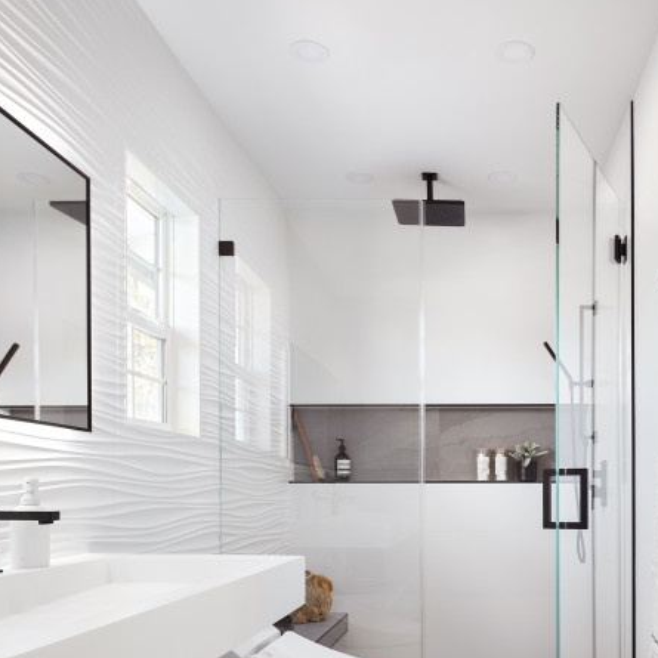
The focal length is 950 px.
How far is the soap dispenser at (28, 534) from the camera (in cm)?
190.0
